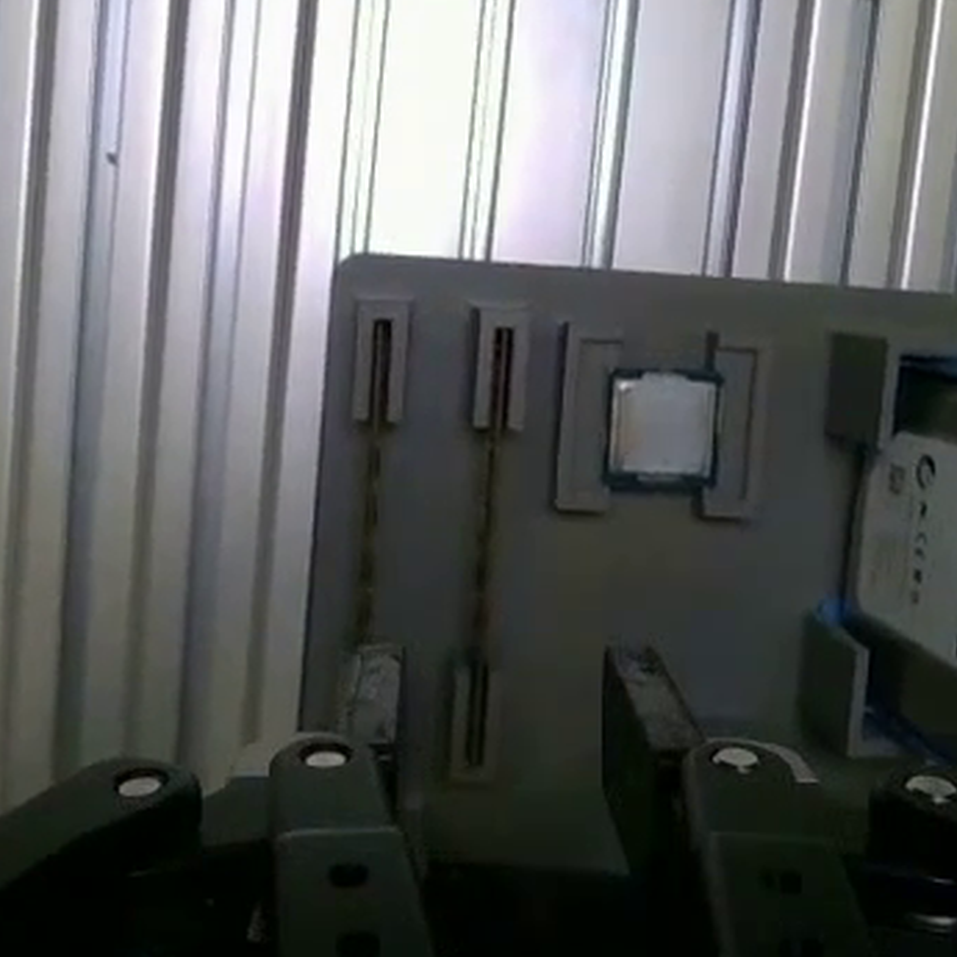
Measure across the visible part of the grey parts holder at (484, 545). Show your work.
Actual size ≈ 17.0 cm
Edges: (314, 550), (836, 587)
Size in the image = √((836 − 314)² + (587 − 550)²) = 523 px
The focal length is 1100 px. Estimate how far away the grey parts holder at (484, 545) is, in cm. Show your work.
Distance = focal length × actual size ÷ size in the image = 1100 × 17.0 ÷ 523 = 35.8 cm
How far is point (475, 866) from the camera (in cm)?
34.8
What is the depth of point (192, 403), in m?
0.35
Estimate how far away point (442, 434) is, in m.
0.34
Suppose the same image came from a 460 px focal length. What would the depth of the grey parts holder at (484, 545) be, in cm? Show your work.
Distance = focal length × actual size ÷ size in the image = 460 × 17.0 ÷ 523 = 15.0 cm
